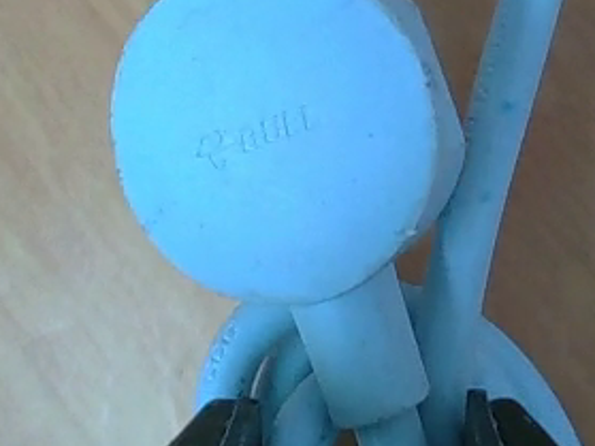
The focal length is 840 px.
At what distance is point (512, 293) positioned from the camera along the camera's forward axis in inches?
4.41

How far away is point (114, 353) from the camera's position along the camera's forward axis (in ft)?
0.428

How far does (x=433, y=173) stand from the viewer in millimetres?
78

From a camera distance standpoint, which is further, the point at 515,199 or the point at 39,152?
the point at 39,152

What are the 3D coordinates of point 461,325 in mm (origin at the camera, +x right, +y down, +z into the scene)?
(18, 11, 94)

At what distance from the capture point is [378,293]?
8.5cm

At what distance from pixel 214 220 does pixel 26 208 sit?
2.41 inches

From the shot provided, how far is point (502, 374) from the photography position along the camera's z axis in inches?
4.08

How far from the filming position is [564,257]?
110mm

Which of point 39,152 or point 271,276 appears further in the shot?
point 39,152

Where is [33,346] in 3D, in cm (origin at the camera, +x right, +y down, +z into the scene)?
(-4.1, 1.9, 13.5)

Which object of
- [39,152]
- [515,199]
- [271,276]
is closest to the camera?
[271,276]

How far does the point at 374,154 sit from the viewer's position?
7.8cm

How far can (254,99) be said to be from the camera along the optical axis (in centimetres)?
7.9

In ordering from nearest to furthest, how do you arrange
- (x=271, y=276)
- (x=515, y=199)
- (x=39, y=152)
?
(x=271, y=276)
(x=515, y=199)
(x=39, y=152)

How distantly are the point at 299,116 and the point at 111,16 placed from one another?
6.0 centimetres

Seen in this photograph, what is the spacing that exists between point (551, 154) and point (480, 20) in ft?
0.067

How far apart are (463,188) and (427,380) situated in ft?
0.071

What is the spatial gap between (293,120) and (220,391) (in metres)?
0.041

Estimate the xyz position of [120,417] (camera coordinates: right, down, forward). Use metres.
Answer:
(-0.026, 0.029, 0.131)

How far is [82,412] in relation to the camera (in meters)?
0.133
